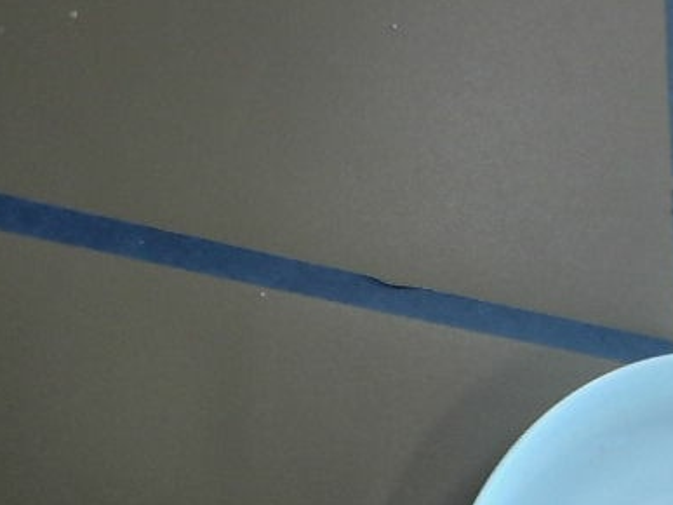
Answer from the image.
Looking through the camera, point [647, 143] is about 10.9 in away.
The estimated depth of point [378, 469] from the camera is 8.4 in.
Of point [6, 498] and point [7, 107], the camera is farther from point [7, 107].
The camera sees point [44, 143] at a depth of 9.0 in.
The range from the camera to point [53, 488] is 7.5 in.
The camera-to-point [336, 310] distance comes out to 9.0 in.
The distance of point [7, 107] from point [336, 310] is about 4.3 in.
